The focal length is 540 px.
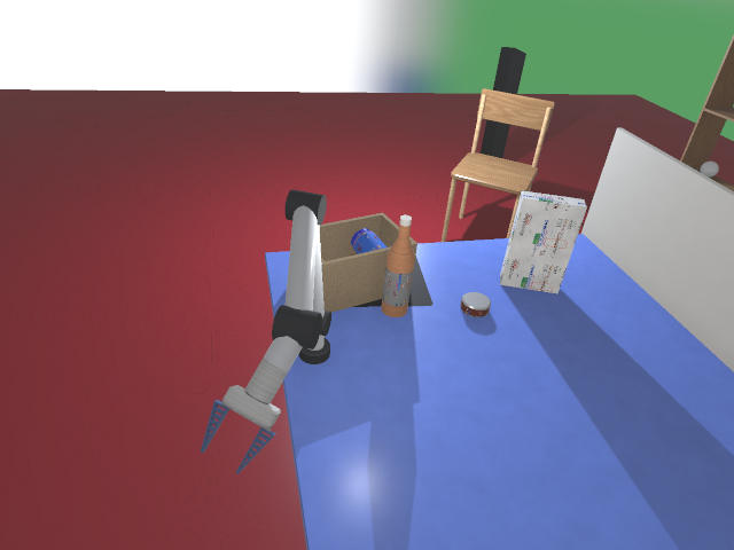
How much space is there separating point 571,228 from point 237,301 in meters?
1.71

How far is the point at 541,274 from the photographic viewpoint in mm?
1668

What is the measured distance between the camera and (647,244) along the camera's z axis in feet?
5.66

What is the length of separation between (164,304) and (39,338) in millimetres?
542

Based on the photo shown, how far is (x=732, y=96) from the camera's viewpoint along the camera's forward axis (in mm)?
2161

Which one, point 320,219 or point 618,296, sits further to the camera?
point 618,296

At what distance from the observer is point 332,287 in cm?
148.4

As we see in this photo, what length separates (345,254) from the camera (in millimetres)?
1699

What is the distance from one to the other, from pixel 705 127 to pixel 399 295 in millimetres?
1617

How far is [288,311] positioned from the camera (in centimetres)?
87.3

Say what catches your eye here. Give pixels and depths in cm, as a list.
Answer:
- can (475, 304): 156.0 cm
- box (541, 241): 160.6 cm
- bottle (398, 273): 145.2 cm

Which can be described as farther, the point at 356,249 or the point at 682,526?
the point at 356,249

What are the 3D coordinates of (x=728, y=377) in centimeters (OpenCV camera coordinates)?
(95.8, 27.2, 143.2)

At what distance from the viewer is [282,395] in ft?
7.28

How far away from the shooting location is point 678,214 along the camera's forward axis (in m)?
1.60

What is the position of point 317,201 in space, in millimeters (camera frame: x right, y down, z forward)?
(-95, -141, 1030)

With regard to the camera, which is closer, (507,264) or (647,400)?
(647,400)

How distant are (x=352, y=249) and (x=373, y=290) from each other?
19.2 centimetres
